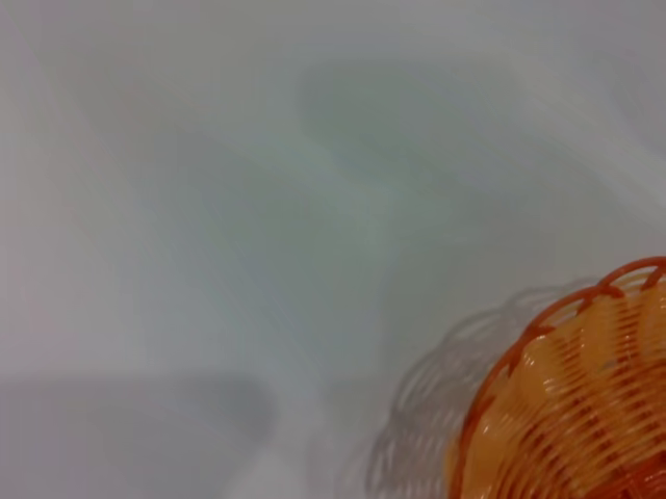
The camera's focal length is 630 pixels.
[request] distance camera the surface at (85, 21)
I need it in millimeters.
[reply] 282
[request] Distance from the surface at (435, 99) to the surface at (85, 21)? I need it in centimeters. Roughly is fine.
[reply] 16
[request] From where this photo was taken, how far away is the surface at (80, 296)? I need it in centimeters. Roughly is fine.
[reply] 23
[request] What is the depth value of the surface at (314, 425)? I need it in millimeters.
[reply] 228
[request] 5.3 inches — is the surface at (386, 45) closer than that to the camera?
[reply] No
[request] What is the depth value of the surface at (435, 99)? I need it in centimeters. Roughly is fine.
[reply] 30
